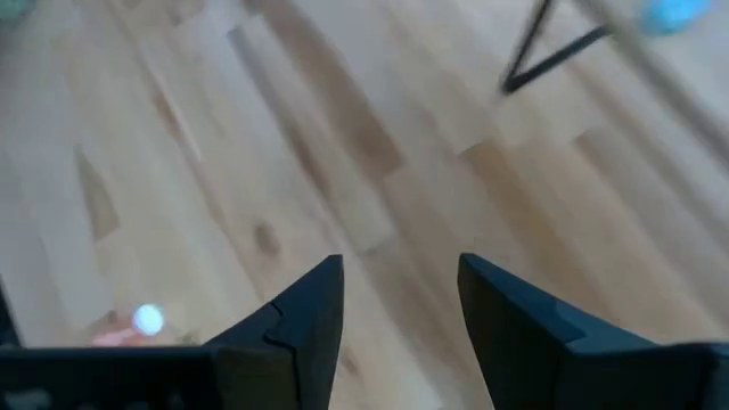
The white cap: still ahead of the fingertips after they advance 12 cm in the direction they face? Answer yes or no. Yes.
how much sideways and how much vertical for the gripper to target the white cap Approximately 21.2 cm left and 15.6 cm down.
